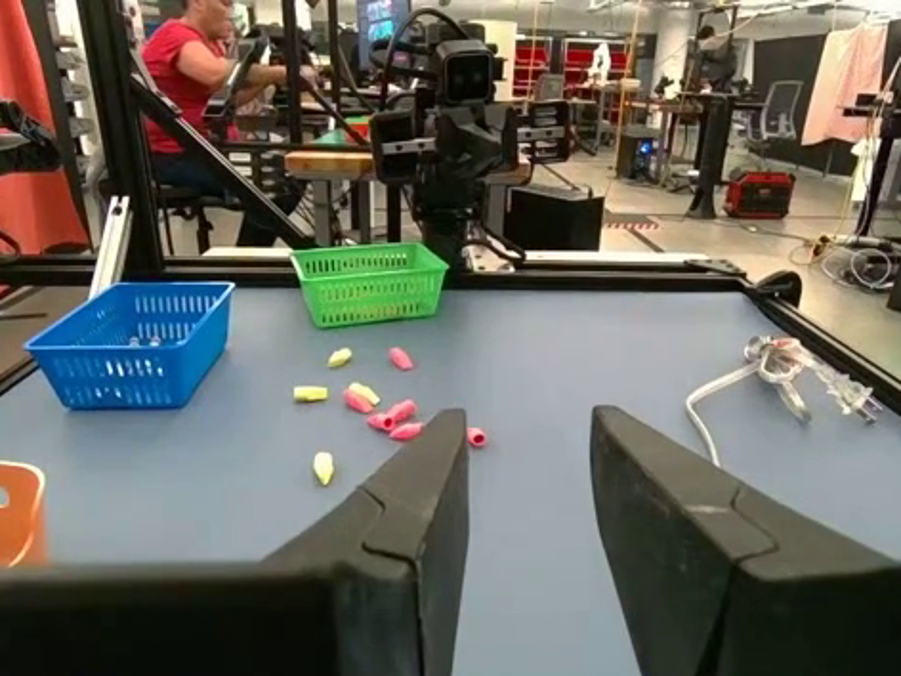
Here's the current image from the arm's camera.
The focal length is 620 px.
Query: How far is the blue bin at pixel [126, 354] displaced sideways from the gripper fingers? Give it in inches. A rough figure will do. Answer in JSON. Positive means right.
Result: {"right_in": -10}
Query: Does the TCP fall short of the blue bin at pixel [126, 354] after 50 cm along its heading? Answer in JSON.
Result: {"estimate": false}
